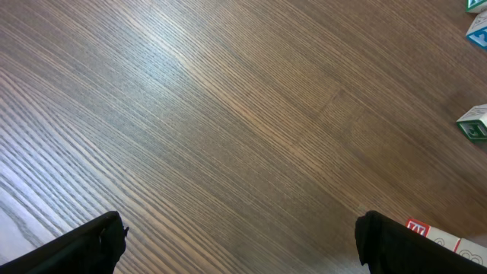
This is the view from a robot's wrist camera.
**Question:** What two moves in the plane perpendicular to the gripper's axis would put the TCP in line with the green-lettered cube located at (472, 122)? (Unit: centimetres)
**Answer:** 25.3 cm right and 3.2 cm down.

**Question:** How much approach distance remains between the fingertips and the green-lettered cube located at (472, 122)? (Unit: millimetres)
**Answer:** 181 mm.

